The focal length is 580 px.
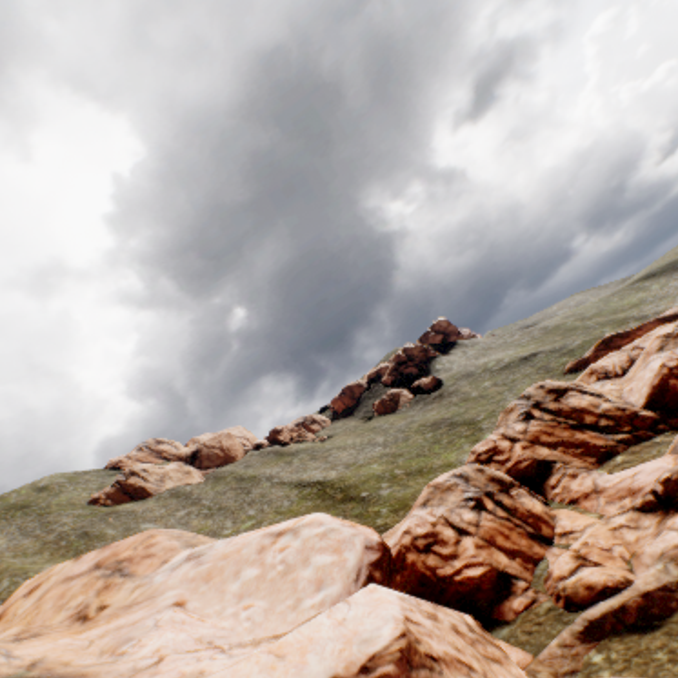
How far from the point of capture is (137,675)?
1318 cm

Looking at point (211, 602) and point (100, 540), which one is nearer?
point (211, 602)

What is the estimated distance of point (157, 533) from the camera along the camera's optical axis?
24321 mm

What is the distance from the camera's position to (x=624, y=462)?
46291 millimetres

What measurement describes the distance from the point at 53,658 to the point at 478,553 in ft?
89.9

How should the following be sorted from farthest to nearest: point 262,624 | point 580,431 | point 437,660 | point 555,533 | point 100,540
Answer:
point 100,540 → point 580,431 → point 555,533 → point 262,624 → point 437,660

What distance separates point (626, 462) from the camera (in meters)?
46.1

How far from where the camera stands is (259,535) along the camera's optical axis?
67.9 feet

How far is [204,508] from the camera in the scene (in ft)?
250

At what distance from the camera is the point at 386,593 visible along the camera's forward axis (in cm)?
1311

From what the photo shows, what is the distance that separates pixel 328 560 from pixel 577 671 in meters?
17.6

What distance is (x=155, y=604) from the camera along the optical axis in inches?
709

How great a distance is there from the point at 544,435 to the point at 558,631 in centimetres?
2294

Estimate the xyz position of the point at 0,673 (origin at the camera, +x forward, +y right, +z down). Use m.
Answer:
(14.33, -9.04, 8.98)

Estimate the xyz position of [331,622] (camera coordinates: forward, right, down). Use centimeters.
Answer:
(1196, -15, 628)

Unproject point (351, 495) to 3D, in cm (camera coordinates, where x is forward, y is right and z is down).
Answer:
(6452, 149, 1827)

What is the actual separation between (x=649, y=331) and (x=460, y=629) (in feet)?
237

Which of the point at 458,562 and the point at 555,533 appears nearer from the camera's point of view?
the point at 458,562

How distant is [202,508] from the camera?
3003 inches

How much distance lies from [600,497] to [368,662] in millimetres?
36251

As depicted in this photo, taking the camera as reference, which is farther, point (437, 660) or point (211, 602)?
point (211, 602)

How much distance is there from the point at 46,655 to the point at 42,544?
225ft

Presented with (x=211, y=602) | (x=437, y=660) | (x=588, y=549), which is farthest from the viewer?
(x=588, y=549)
